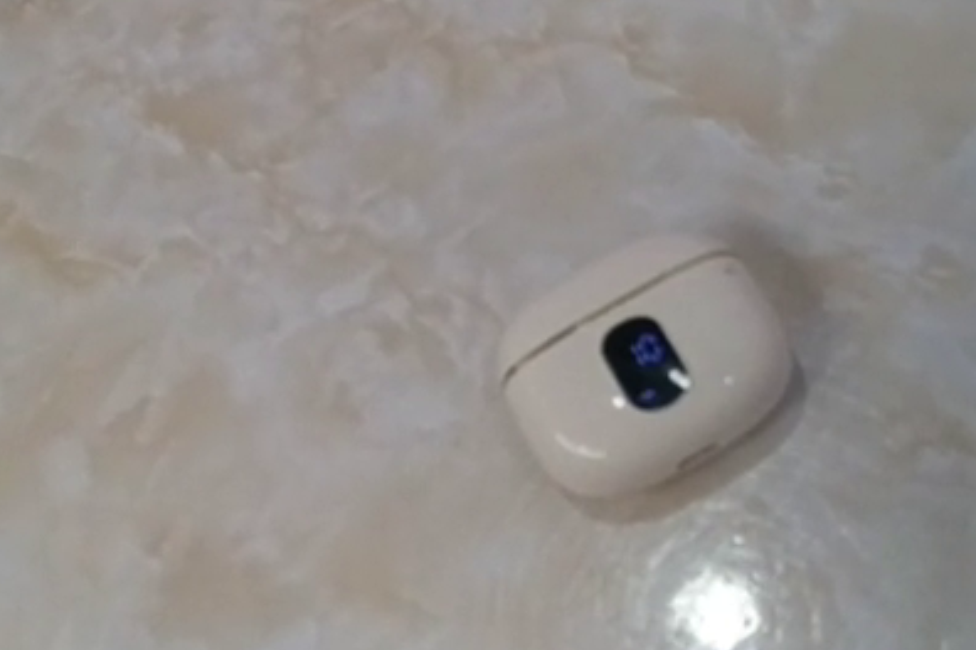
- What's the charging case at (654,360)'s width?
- 53 mm.
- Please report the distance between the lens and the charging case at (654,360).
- 227 mm.
